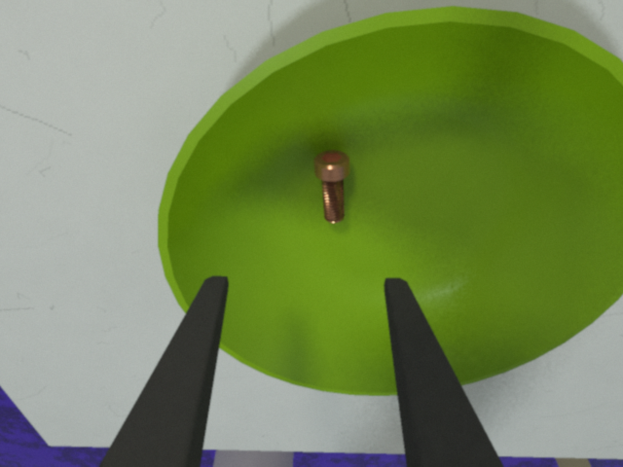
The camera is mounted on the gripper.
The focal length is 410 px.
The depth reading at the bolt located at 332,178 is 0.14 m.
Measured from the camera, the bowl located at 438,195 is 0.16 m away.
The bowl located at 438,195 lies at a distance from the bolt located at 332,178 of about 0.05 m.
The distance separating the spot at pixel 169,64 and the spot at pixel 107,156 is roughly 0.04 m.
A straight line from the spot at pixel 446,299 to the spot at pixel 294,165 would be 0.10 m long.
